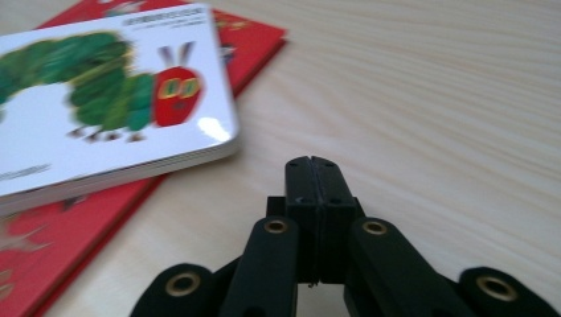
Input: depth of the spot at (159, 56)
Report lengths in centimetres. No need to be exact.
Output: 17 centimetres
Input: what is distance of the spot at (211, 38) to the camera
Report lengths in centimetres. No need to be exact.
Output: 18 centimetres
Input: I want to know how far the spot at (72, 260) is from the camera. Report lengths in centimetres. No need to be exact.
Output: 12 centimetres
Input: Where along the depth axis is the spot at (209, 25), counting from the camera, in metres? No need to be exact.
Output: 0.18 metres
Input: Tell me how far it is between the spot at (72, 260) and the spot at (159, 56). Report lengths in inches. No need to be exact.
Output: 5 inches
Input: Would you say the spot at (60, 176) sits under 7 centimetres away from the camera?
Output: Nope
